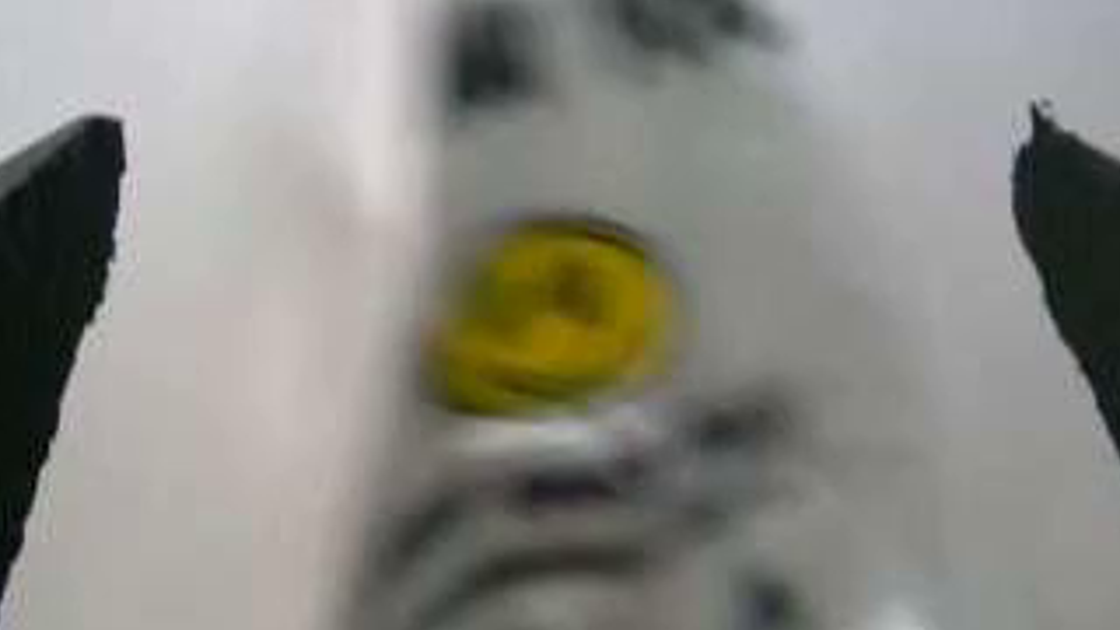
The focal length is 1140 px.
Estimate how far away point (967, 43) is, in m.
0.596
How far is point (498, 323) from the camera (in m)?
0.467
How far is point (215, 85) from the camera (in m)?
0.412
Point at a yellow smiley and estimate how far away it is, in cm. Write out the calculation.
Location: (565, 309)
Edge pixels: (442, 318), (677, 318)
Span in the image = 677 - 442 = 235 px
Real span ≈ 9.9 cm
Depth = focal length · real span / span in the image = 1140 · 9.9 / 235 = 48.0 cm
